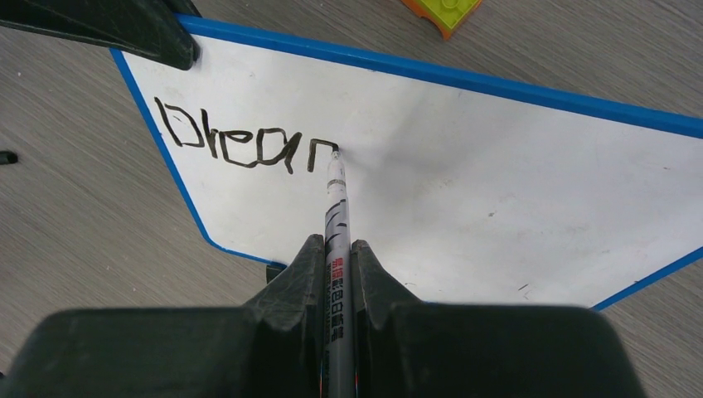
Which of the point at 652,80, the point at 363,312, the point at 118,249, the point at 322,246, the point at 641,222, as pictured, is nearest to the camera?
the point at 363,312

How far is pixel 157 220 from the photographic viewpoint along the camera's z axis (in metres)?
0.349

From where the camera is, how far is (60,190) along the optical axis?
358 mm

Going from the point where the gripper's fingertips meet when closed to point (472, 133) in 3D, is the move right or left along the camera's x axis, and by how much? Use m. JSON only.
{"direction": "right", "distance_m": 0.056}

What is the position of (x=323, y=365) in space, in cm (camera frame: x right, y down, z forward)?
(-0.6, 4.2, 9.2)

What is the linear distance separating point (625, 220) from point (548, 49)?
0.188 meters

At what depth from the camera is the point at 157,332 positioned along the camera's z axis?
1.30 inches

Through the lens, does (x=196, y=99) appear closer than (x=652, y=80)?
Yes

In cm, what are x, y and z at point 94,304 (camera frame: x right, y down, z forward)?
(-26.0, 10.4, 36.5)

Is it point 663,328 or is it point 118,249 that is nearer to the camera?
point 663,328

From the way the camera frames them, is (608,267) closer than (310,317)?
No

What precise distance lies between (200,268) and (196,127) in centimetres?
20.0

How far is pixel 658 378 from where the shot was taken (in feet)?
1.024

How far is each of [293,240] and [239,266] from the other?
4.01 inches

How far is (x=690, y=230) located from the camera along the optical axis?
16.4 cm

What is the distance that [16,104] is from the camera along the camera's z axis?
354 mm

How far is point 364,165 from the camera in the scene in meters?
0.183

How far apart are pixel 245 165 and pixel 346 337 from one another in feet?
0.450

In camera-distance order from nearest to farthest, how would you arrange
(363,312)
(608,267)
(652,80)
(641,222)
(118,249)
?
1. (363,312)
2. (641,222)
3. (608,267)
4. (652,80)
5. (118,249)

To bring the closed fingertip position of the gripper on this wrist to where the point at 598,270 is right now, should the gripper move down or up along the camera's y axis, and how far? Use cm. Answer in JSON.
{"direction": "down", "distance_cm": 2.1}

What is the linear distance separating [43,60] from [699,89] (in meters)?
0.585

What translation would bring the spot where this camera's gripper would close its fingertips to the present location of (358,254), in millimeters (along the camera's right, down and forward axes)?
(7, -1, -29)

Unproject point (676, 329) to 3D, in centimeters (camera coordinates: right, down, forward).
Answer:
(28.3, 10.8, 30.5)

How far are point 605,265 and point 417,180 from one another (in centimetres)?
12.3

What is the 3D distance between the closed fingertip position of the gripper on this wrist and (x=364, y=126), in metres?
0.055

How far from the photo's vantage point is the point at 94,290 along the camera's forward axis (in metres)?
0.363

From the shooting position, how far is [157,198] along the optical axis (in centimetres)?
34.7
